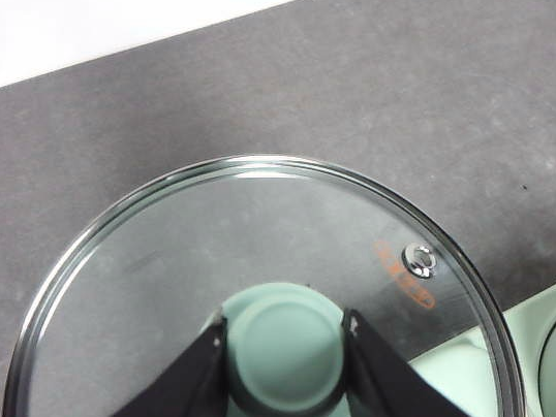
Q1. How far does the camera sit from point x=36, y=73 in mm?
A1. Point x=36, y=73 appears at a camera distance of 451 mm.

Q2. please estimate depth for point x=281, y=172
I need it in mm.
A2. From the viewpoint of this photo, point x=281, y=172 is 177 mm away.

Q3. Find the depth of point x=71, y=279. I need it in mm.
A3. Point x=71, y=279 lies at roughly 153 mm from the camera.

